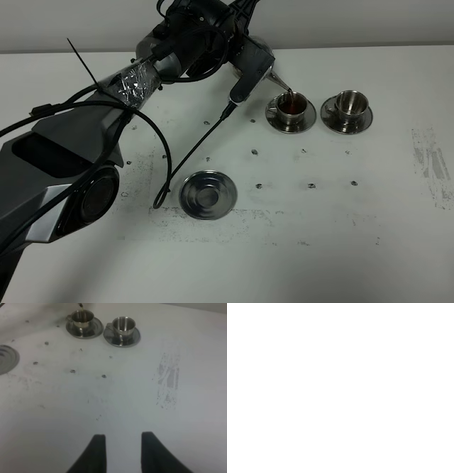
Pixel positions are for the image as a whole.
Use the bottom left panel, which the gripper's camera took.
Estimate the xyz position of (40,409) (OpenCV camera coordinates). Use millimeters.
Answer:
(-146, 55, 356)

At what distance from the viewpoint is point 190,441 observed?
0.324 metres

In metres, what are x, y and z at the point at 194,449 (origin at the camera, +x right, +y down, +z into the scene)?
(0.141, 0.119, 0.314)

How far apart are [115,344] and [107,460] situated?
28.9 cm

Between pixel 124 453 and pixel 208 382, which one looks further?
pixel 208 382

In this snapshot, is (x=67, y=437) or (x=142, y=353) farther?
(x=142, y=353)

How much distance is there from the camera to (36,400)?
0.370 meters

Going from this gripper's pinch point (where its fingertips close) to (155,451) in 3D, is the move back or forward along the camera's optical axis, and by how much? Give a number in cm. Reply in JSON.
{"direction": "back", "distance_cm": 2.8}

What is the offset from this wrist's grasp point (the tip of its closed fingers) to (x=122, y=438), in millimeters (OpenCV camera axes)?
(12, 64, 207)

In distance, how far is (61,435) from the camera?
324 mm

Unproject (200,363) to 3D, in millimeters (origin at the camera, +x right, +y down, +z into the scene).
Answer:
(216, -46, 448)

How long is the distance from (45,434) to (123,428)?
0.471ft

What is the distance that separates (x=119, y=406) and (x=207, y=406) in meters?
0.183

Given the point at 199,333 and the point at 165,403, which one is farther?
the point at 199,333

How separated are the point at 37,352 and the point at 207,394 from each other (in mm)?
418

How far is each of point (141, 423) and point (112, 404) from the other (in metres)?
0.070

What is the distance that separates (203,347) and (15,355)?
49.1 centimetres

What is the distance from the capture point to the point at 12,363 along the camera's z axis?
1.414 feet

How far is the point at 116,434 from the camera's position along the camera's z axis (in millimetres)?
328

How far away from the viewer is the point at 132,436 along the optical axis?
1.074 feet

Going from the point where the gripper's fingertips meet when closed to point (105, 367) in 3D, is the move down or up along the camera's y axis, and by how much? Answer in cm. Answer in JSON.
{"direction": "up", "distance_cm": 7.6}

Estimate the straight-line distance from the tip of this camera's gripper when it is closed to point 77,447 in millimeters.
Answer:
220

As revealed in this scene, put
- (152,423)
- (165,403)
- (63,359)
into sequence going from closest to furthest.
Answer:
1. (152,423)
2. (165,403)
3. (63,359)

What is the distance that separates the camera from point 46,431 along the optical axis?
0.329 m

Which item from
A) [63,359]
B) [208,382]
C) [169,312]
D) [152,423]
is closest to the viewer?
[152,423]

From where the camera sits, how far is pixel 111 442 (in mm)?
319

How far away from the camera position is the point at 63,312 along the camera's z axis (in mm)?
577
